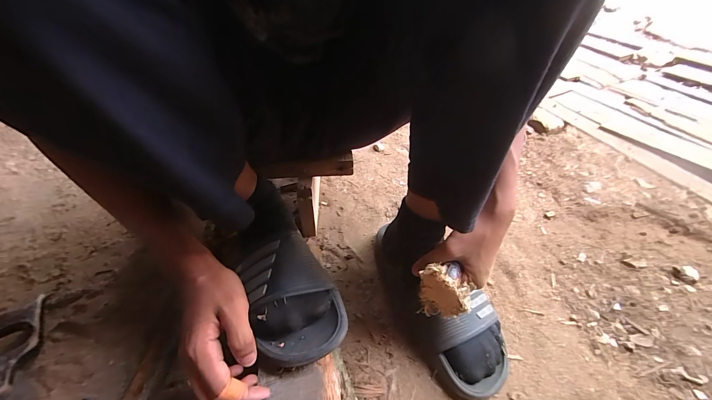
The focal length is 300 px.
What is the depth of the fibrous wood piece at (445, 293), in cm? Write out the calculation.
Edges: (446, 262), (446, 318)
Physical size ≈ 6.1 cm
Size in pixels = 318 − 262 = 56 px
Depth = focal length × physical size / size in pixels = 300 × 6.1 / 56 = 32.7 cm
